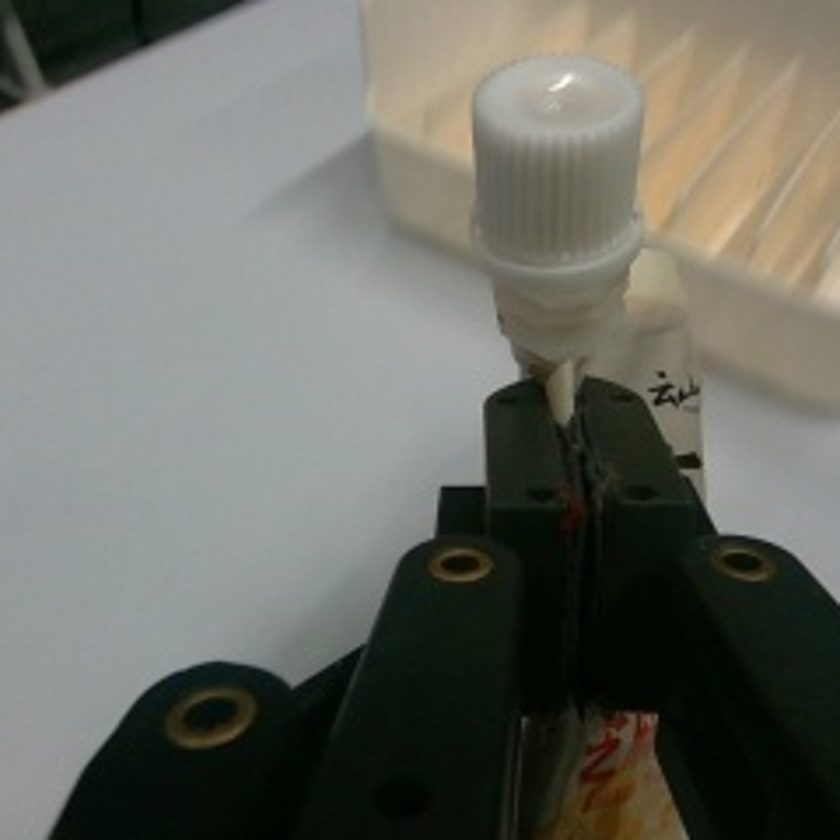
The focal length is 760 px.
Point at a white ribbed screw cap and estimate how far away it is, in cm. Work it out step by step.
Pixel: (554, 106)
Edges: (558, 57), (558, 278)
Size in pixels = 278 - 57 = 221 px
True size ≈ 2.1 cm
Depth = focal length * true size / size in pixels = 760 * 2.1 / 221 = 7.2 cm
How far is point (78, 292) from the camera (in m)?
0.300
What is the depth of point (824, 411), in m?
0.273
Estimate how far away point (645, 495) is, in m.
0.081
